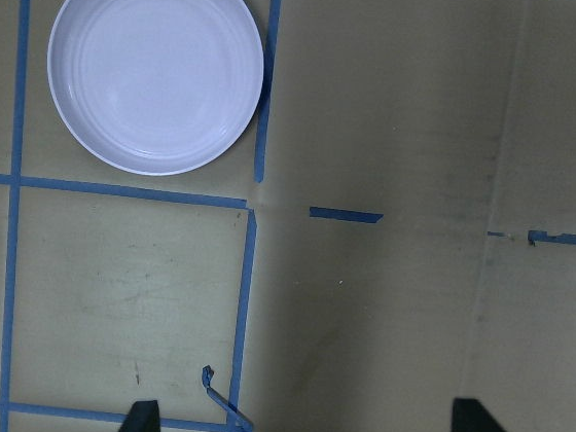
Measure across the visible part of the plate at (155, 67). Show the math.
True size ≈ 19.7 cm
Opposite edges: (48, 79), (261, 79)
Size in the image = 261 - 48 = 213 px
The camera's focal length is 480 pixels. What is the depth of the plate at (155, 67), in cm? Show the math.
Depth = focal length · true size / size in the image = 480 · 19.7 / 213 = 44.4 cm
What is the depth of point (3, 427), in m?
0.506
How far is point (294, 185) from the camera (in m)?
0.477
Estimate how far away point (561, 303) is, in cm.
49.2
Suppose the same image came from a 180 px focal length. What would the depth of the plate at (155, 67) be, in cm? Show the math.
Depth = focal length · true size / size in the image = 180 · 19.7 / 213 = 16.6 cm
